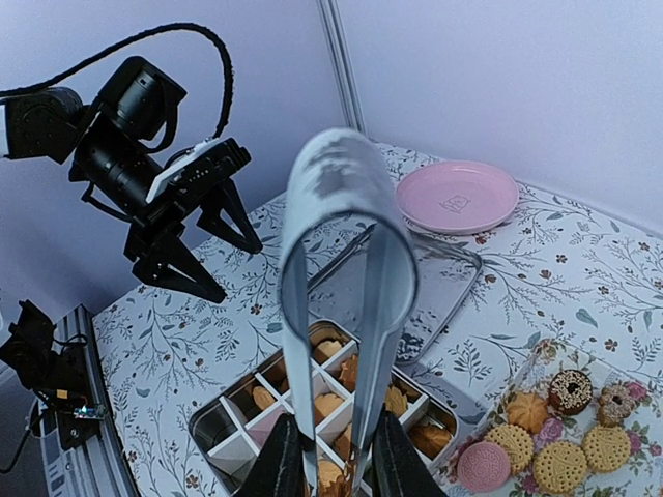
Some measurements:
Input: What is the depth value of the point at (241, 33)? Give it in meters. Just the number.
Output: 0.575
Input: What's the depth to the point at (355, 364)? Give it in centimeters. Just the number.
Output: 32.4
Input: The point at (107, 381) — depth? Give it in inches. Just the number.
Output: 16.0
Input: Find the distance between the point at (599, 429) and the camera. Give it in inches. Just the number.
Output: 8.6
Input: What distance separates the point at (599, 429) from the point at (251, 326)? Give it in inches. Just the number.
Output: 16.0
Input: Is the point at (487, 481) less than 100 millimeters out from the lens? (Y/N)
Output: N
